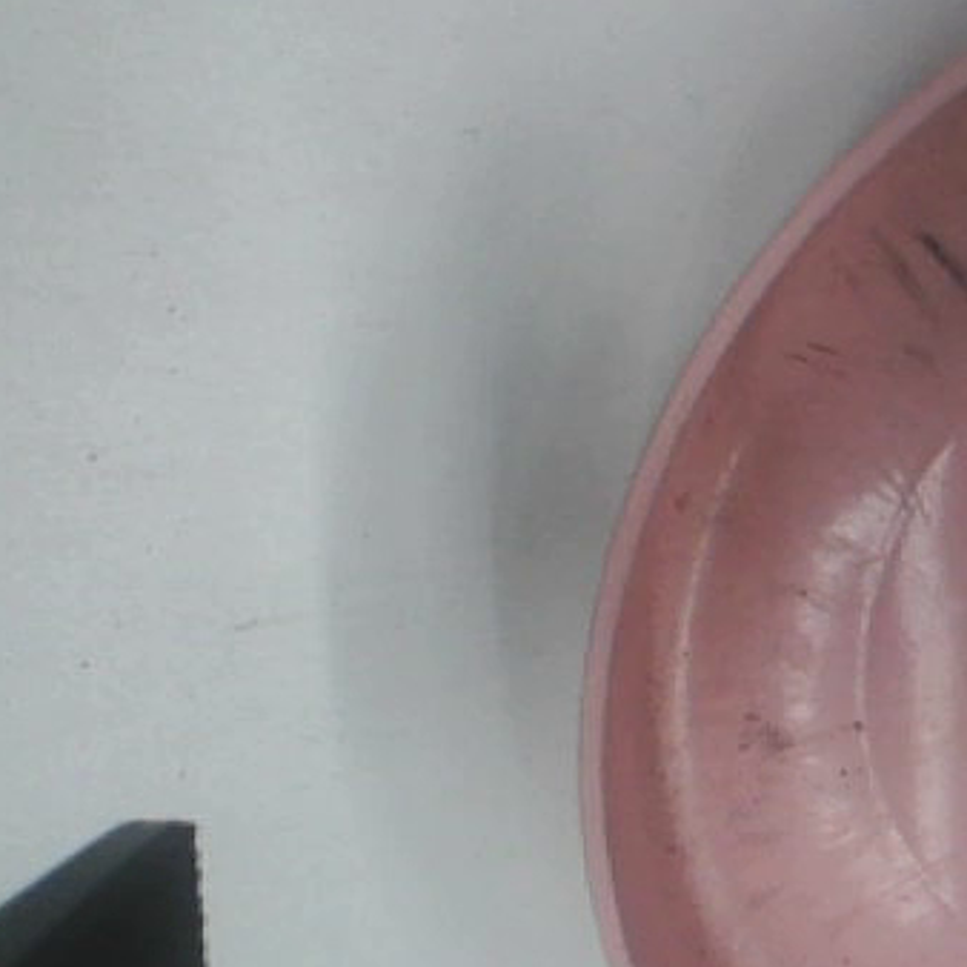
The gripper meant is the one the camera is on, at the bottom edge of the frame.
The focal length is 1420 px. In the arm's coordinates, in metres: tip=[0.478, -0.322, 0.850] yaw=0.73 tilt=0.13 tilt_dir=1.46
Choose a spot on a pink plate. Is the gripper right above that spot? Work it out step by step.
Pink plate: pixel (888, 685)
Where the gripper would land: (602, 602)
Offset right in the image ≈ 0.044 m
Offset up in the image ≈ -0.017 m
Image right, in the arm's axes = (cos(yaw), sin(yaw)) = (cos(0.73), sin(0.73)) = (0.745, 0.667)
Image up, in the arm's axes = (-sin(yaw), cos(yaw)) = (-0.667, 0.745)
Move = offset right × image right + offset up × image up = 0.044 × (0.745, 0.667) + (-0.017) × (-0.667, 0.745) = (0.044, 0.017) m
Target = tip + move = (0.478, -0.322) + (0.044, 0.017) = (0.522, -0.305) m
Distance to move = √(0.044² + 0.017²) = 0.047 m
Lined up (within 0.02 m)? 0.047 ≥ 0.02, so no
